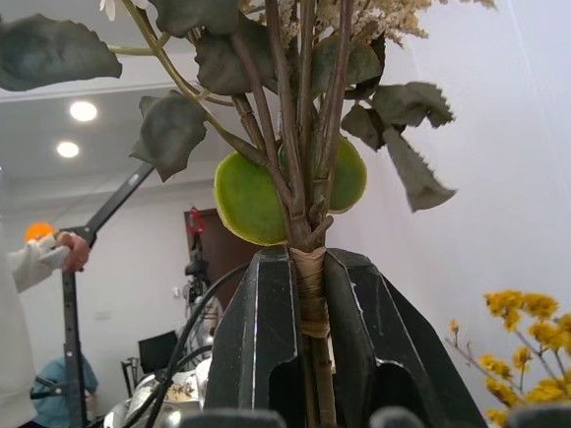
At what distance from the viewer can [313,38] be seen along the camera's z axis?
0.344ft

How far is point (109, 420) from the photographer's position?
30.7 centimetres

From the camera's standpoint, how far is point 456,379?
0.06m

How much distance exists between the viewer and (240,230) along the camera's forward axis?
10.8cm

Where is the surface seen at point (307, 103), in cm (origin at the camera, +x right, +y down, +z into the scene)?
(0.6, -2.9, 10.3)

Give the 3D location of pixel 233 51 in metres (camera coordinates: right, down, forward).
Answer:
(-0.014, -0.043, 0.103)

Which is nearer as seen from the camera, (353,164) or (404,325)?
(404,325)

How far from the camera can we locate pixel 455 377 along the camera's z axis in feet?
0.20

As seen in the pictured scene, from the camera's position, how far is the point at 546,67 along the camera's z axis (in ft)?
2.26

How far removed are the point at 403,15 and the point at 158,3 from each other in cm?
6.8

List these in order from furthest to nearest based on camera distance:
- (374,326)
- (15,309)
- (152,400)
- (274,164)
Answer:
(15,309)
(152,400)
(274,164)
(374,326)

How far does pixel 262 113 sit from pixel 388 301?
5.9cm

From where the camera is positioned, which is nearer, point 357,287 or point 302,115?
point 357,287

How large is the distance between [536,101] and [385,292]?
818 mm

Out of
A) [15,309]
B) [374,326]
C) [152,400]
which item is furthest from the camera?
[15,309]

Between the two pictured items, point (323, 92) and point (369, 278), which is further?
point (323, 92)

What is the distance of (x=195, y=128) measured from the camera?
0.358 ft

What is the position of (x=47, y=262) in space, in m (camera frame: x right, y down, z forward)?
(-0.545, 0.111, 0.867)

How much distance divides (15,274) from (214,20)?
98.3 centimetres

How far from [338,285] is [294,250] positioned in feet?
0.07

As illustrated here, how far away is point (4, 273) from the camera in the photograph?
786 mm

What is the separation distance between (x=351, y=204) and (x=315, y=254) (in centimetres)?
2.6

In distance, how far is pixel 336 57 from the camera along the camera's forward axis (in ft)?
0.34
